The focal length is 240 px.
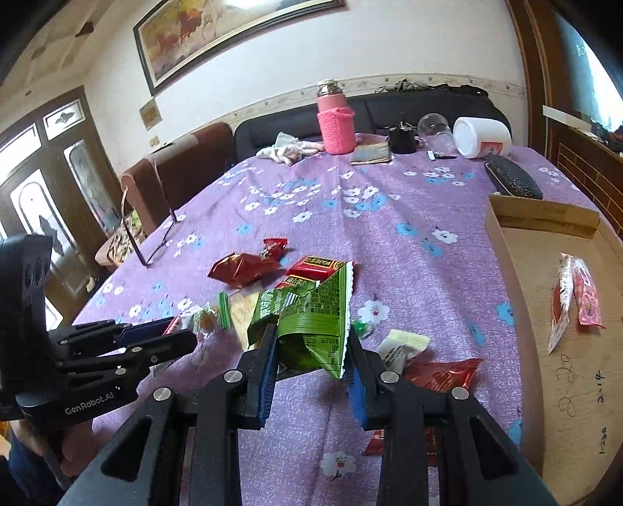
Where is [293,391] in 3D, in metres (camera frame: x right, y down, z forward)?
(-0.010, 0.085, 0.149)

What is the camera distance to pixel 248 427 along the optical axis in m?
0.066

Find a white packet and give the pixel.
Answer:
(401,346)

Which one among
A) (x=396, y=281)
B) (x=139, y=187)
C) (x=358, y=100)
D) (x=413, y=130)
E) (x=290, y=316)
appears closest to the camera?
(x=290, y=316)

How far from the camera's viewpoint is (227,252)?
309mm

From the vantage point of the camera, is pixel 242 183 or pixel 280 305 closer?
pixel 280 305

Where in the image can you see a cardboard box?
[545, 217]

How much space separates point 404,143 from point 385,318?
423 mm

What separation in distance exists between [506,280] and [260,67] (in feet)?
6.291

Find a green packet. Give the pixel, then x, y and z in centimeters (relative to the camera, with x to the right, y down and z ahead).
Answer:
(319, 311), at (0.5, 1.9, 10.7)

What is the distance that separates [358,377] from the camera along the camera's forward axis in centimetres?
8.1

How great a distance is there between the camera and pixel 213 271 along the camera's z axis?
0.779 feet

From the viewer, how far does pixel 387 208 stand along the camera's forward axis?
0.848 ft

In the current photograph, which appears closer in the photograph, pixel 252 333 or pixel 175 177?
pixel 252 333

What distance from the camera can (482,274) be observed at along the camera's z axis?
17.4cm

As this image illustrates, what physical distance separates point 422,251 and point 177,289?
0.925 ft

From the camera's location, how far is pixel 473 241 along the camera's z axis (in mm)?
205

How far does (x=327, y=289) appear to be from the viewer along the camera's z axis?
0.112m

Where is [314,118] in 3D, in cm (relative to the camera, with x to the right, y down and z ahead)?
(4.4, -94.9, 129.2)

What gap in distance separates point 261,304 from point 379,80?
167.5cm
